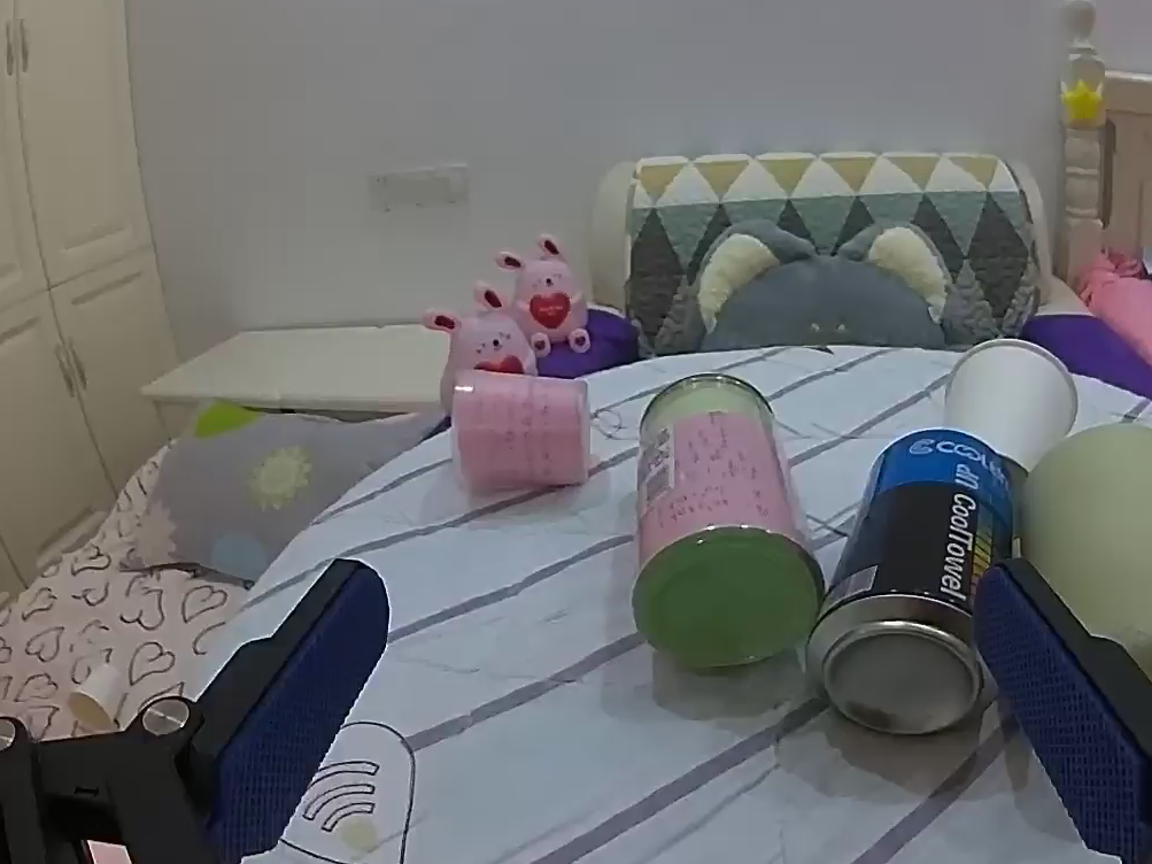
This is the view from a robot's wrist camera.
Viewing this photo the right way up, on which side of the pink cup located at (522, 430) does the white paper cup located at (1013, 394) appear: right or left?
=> right
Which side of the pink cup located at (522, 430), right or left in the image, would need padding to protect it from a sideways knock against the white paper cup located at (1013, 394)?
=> right
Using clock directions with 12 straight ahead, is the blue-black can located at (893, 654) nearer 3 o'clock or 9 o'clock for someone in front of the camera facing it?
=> 9 o'clock
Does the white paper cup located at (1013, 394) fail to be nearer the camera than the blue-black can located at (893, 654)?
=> yes
